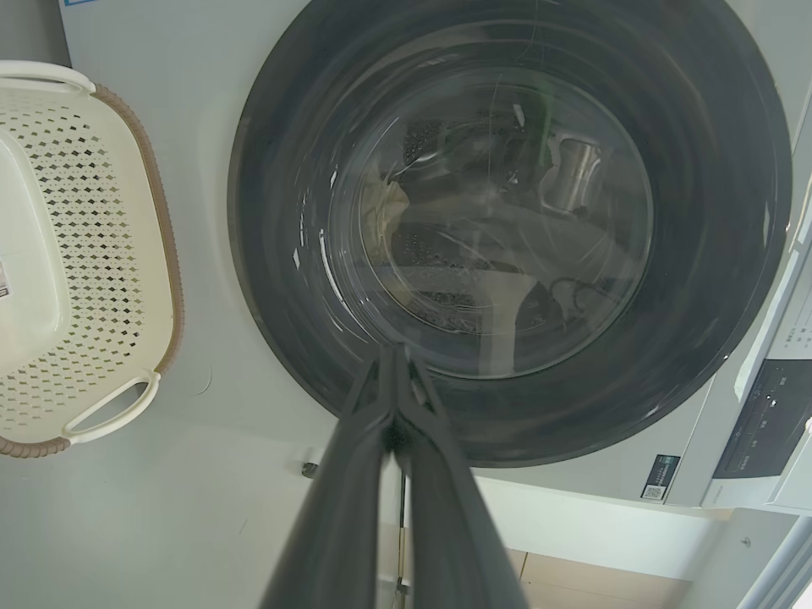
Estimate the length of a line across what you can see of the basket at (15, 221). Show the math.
Real size: about 28.9 cm
Endpoints: (15, 62), (15, 456)
Apparent size = 456 - 62 = 394 px
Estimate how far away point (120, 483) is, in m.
0.590
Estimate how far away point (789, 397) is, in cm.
38.5
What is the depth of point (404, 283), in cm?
46.0
